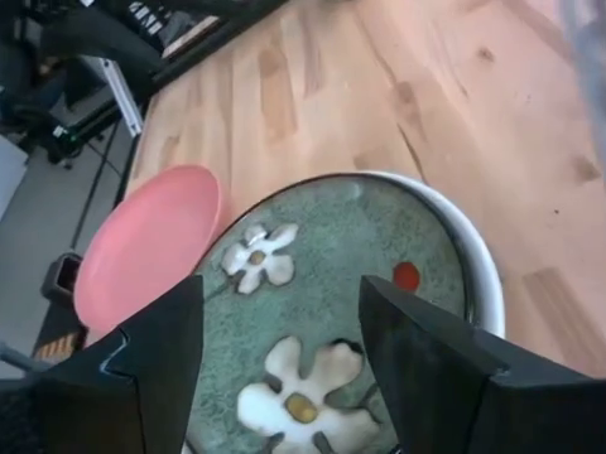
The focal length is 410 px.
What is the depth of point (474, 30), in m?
0.35
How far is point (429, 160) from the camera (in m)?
0.30
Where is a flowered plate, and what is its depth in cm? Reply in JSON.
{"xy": [342, 227], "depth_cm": 29.1}
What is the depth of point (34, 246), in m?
2.99
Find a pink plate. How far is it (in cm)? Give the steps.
Pixel: (160, 228)
Edge pixels: (75, 297), (219, 189)
Size in the image = sqrt((219 - 75)^2 + (297 - 189)^2) = 180 px
Real size ≈ 19.4 cm
Distance = focal length * real size / size in the image = 410 * 19.4 / 180 = 44.2 cm
